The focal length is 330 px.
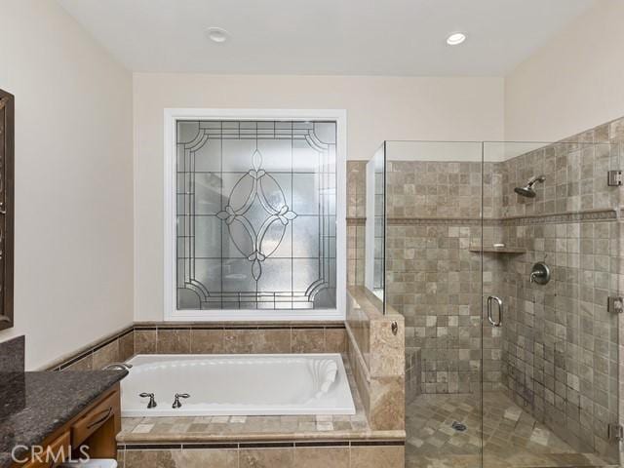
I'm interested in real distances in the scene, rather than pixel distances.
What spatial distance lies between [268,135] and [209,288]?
4.25 ft

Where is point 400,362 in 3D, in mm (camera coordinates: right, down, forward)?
(444, 645, 1670)

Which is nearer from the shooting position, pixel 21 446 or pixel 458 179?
pixel 21 446

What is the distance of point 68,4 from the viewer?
1800 mm

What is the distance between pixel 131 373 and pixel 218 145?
1748mm

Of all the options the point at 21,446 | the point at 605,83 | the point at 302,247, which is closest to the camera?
the point at 21,446

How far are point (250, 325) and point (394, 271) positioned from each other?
1.19 metres

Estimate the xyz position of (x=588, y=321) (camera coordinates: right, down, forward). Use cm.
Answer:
(153, 48, 184)

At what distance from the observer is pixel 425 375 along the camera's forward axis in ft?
7.35

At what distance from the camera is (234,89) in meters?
2.56

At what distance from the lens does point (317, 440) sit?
1.63 meters

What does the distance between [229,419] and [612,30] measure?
2.81 m

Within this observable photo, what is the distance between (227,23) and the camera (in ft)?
6.40

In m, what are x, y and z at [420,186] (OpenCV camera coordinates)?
(0.74, -0.32, 2.25)

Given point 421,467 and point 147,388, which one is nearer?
point 421,467

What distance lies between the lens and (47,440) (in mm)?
1119

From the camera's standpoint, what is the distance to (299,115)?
256 centimetres

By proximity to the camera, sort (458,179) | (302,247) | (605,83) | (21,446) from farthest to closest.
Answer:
(302,247) → (458,179) → (605,83) → (21,446)

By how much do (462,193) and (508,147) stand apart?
38 cm

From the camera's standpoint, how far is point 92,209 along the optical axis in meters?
2.07

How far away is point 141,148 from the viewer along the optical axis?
2561mm

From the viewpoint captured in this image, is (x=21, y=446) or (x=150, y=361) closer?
(x=21, y=446)

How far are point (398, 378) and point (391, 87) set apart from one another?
6.88 ft
